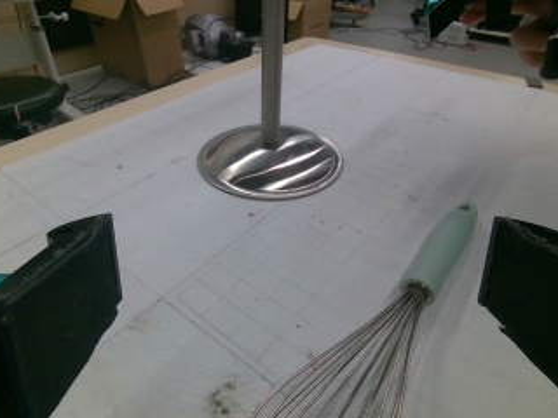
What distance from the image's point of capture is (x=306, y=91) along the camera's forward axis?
0.55 m

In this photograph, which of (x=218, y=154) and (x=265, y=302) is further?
(x=218, y=154)

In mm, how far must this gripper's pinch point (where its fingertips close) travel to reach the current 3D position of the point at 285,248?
180

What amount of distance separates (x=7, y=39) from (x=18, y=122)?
0.93 m

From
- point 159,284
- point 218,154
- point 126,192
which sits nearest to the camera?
point 159,284

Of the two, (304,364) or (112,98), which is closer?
(304,364)

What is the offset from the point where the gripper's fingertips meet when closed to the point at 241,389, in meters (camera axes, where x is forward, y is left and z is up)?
(0.091, 0.025, -0.091)

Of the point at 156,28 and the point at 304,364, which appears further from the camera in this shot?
the point at 156,28

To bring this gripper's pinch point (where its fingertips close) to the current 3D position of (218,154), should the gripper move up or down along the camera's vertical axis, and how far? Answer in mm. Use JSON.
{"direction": "up", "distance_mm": 64}

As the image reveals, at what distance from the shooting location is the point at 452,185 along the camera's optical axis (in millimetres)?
366

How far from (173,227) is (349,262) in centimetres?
14.3

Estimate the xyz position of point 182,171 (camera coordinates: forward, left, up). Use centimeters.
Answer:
(37.3, 9.7, 3.7)

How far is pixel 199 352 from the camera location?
0.723ft

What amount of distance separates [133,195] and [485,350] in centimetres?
29.4

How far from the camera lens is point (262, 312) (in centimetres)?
24.4

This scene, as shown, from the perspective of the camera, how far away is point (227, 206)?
13.05 inches

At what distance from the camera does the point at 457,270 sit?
0.28m

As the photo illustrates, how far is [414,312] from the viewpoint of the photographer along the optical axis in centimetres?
23.9

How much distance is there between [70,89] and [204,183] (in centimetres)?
227.0

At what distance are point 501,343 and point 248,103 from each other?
1.296 ft

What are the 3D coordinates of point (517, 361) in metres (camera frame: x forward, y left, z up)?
(0.224, -0.138, -0.088)

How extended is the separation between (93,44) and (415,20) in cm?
276.0

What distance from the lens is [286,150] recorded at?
0.39 meters

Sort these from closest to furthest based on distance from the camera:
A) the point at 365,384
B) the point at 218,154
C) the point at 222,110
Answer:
the point at 365,384
the point at 218,154
the point at 222,110

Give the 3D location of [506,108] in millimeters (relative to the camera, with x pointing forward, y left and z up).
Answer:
(516, -303, 134)

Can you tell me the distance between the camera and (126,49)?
2.14m

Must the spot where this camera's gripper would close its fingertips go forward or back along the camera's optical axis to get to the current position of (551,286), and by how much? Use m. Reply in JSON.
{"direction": "back", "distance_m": 0.040}
